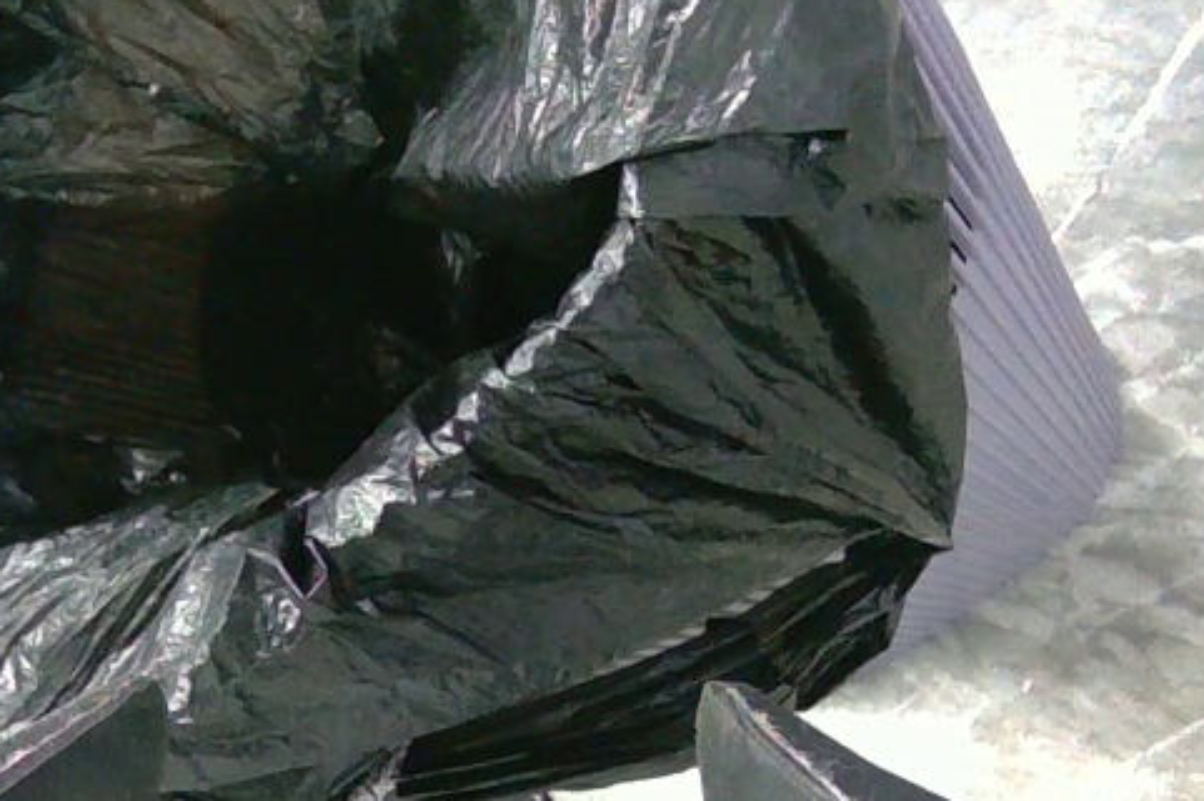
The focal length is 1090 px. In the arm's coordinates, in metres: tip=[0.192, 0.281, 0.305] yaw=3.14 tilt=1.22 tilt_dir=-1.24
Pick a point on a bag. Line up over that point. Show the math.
Bag: pixel (501, 436)
Where the gripper would land: (1047, 760)
Error right in the picture: about 0.018 m (as if seen from straight overhead; perspective puts the point's pixel left of the landing spot)
Error up in the picture: about 0.033 m
Picture right, in the arm's axes = (cos(yaw), sin(yaw)) = (cos(3.14), sin(3.14)) = (-1.000, 0.002)
Picture up, in the arm's axes = (-sin(yaw), cos(yaw)) = (-0.002, -1.000)
Move = error right * picture right + error up * picture up = 0.018 * (-1.000, 0.002) + 0.033 * (-0.002, -1.000) = (-0.018, -0.033) m
New position = tip + move = (0.192, 0.281) + (-0.018, -0.033) = (0.174, 0.248) m
Length of the move = sqrt((-0.018)^2 + (-0.033)^2) = 0.038 m
Lined up to begin with (within 0.02 m)? 0.038 >= 0.02, so no
